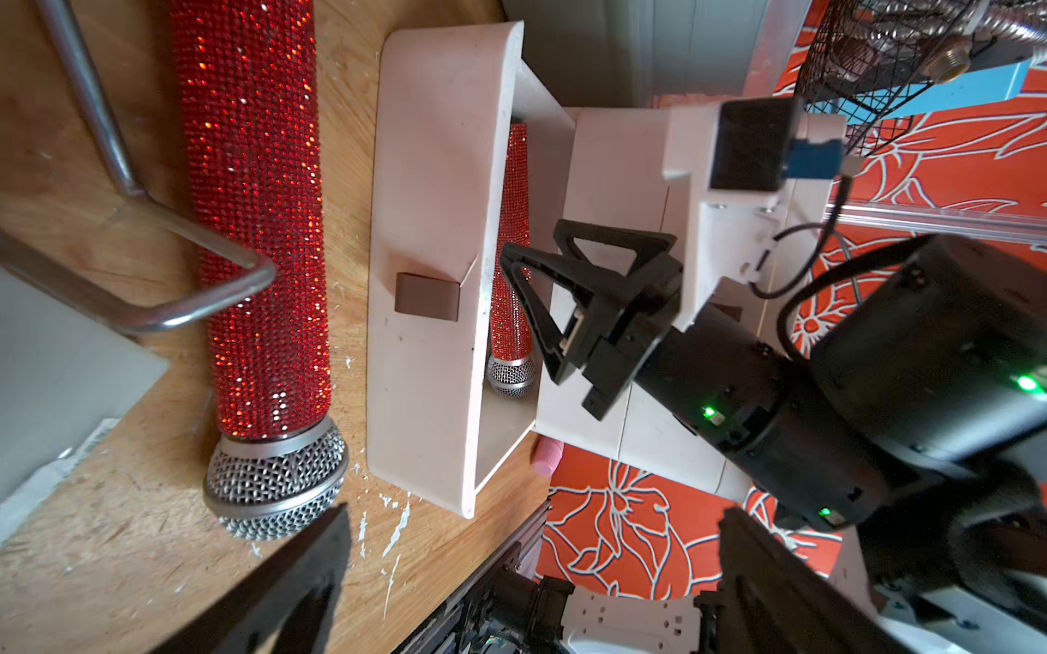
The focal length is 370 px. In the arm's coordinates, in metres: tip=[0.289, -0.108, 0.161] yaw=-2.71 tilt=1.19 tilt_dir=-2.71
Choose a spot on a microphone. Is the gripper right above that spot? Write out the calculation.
Microphone: at (245, 46)
Going straight down, the gripper lands at: (223, 404)
Error right in the image: about 0.041 m
Error up in the image: about 0.109 m
Image right, in the arm's axes = (cos(yaw), sin(yaw)) = (cos(-2.71), sin(-2.71)) = (-0.908, -0.418)
Image up, in the arm's axes = (-sin(yaw), cos(yaw)) = (0.418, -0.908)
Move = error right * image right + error up * image up = 0.041 * (-0.908, -0.418) + 0.109 * (0.418, -0.908) = (0.008, -0.116) m
New position = tip + move = (0.289, -0.108) + (0.008, -0.116) = (0.297, -0.224) m
Length of the move = sqrt(0.008^2 + (-0.116)^2) = 0.116 m
Lined up (within 0.02 m)? 0.116 >= 0.02, so no
